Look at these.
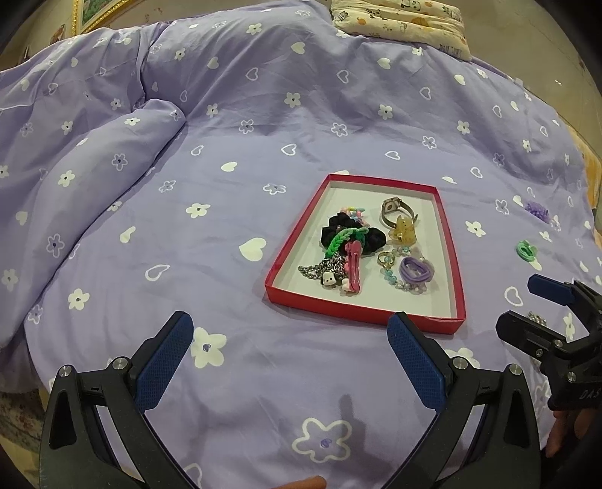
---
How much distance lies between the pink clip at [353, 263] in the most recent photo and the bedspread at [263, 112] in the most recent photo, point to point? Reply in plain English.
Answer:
roughly 47.4 cm
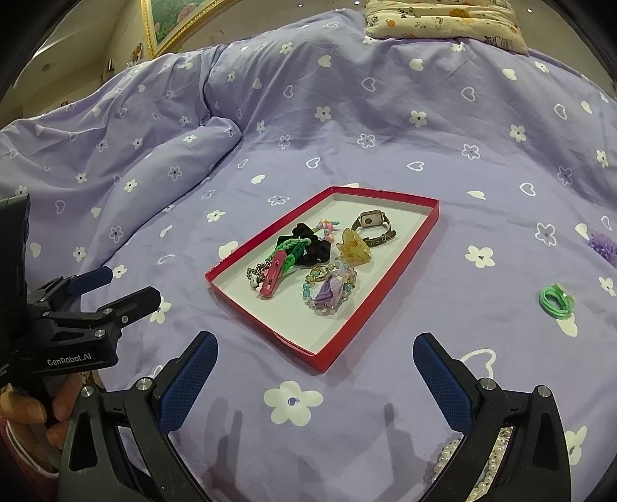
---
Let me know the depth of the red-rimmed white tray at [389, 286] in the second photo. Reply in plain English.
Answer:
I'd say 23.5 cm.
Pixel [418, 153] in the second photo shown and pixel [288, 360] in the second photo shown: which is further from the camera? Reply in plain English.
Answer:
Pixel [418, 153] in the second photo shown is the farther one.
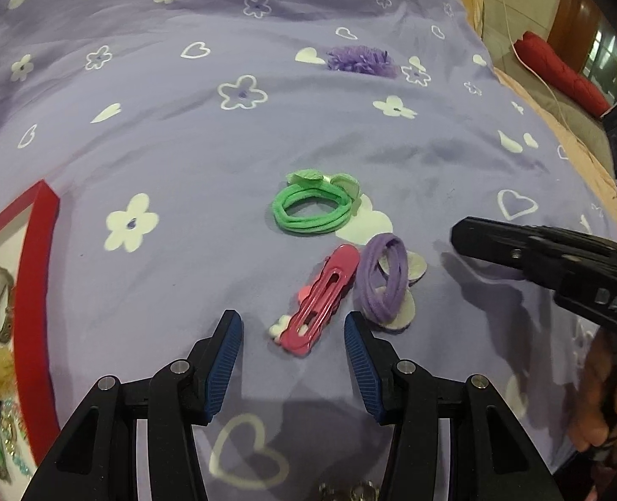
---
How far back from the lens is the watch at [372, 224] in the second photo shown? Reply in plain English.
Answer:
34.1 cm.
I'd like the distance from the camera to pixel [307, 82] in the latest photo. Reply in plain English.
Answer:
The camera is 21.1 cm from pixel [307, 82] in the latest photo.
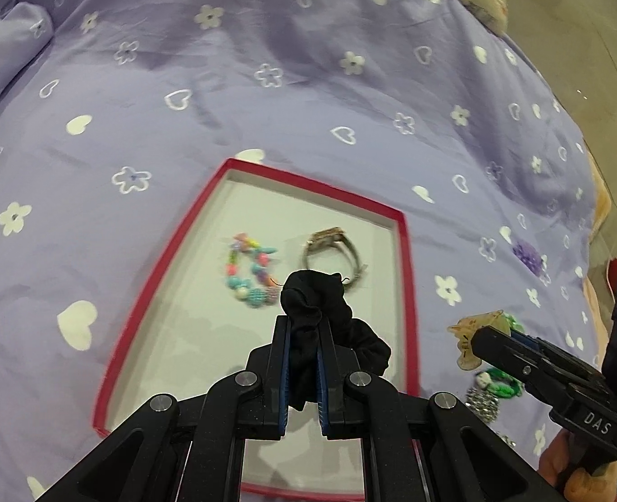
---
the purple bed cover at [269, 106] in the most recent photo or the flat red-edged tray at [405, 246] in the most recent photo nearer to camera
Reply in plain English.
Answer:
The flat red-edged tray is nearer.
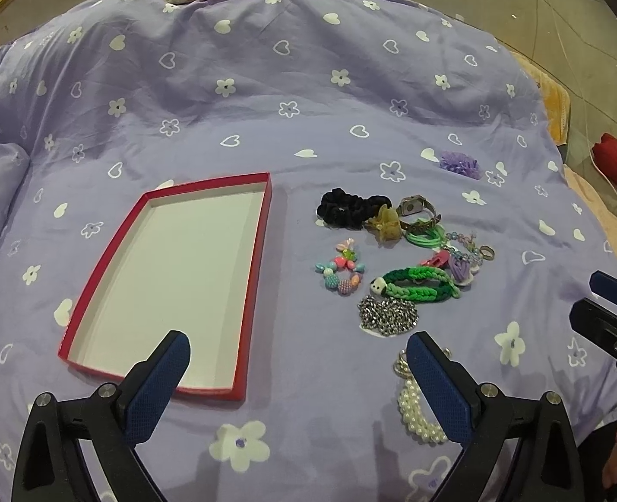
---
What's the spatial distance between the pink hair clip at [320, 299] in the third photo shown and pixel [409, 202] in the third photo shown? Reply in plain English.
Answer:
~9.3 cm
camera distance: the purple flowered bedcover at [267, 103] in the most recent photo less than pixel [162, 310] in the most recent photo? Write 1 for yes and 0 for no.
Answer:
0
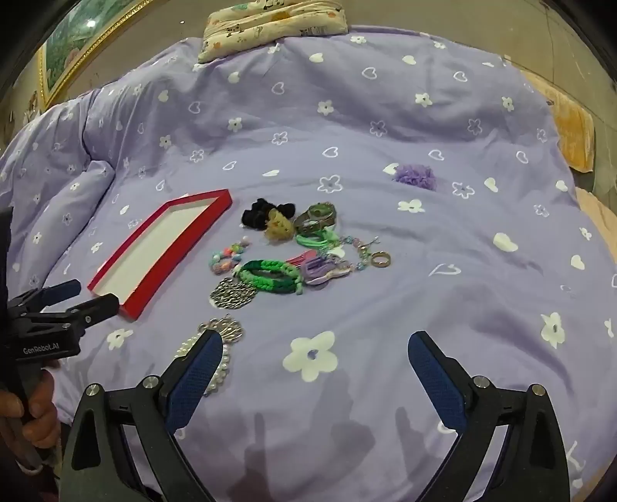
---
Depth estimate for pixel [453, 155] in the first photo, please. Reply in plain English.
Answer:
It's about 46.4 cm away.
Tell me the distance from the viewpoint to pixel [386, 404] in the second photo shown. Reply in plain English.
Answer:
It's 14.8 cm away.
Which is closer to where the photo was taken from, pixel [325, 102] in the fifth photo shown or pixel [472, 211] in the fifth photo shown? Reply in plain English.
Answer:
Closer: pixel [472, 211] in the fifth photo shown
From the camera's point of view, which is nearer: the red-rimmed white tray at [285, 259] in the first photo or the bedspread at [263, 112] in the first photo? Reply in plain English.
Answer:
The red-rimmed white tray is in front.
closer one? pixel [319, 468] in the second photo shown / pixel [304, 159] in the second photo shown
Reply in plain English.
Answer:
Should be pixel [319, 468] in the second photo shown.
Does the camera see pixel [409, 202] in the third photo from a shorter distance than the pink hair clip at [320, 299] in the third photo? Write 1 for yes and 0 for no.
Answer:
0
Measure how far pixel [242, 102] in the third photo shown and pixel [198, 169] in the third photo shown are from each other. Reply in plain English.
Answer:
Somewhere around 8.3 cm.
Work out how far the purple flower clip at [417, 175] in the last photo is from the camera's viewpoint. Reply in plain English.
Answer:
Its depth is about 34.7 cm.
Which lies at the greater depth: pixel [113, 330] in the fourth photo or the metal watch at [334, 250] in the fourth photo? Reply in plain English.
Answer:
The metal watch at [334, 250] in the fourth photo sits farther back.
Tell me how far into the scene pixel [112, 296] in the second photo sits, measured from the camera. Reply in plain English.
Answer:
Close to 34.0 cm.
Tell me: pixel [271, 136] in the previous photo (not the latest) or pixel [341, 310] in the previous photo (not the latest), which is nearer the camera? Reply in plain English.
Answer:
Pixel [341, 310] in the previous photo (not the latest) is nearer the lens.
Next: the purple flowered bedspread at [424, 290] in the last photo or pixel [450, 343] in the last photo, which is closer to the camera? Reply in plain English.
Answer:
Pixel [450, 343] in the last photo, it seems.
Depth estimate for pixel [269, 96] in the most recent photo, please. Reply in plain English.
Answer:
51.2 cm from the camera.
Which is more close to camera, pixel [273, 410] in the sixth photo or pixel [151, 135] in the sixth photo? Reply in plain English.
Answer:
Pixel [273, 410] in the sixth photo, by the look of it.
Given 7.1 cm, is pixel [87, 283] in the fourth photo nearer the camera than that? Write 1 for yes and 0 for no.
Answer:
0
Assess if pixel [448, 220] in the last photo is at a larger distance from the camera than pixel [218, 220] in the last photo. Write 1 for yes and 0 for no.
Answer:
0
